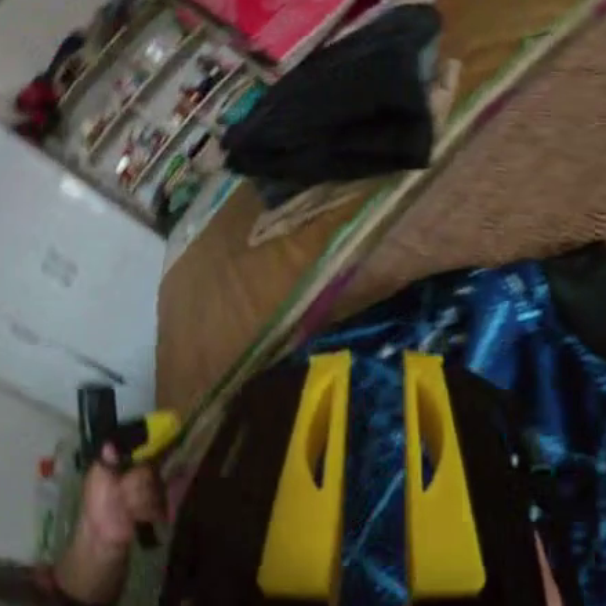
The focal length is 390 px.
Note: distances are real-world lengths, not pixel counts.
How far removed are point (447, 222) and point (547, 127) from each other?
0.162 metres

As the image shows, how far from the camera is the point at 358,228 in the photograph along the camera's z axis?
0.528 m

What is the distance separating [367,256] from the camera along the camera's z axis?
1.557 feet

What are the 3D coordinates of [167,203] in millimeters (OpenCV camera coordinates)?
(-900, -659, 2519)

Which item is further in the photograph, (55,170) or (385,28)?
(55,170)

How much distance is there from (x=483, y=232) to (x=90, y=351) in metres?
2.556

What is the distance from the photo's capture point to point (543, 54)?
447 millimetres

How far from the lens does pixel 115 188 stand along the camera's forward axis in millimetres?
2456

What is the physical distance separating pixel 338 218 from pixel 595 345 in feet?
1.432

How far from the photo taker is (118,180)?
2.544m

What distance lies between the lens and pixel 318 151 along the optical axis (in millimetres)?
533

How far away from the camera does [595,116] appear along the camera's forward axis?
1.020ft

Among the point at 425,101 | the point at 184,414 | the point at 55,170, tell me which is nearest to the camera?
the point at 425,101

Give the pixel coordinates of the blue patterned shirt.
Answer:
[526,373]

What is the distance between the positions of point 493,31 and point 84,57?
2.548 metres

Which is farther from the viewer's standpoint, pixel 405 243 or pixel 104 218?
pixel 104 218

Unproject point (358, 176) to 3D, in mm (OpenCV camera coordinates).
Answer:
(72, -179, 534)

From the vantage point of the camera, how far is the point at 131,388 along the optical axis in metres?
2.479
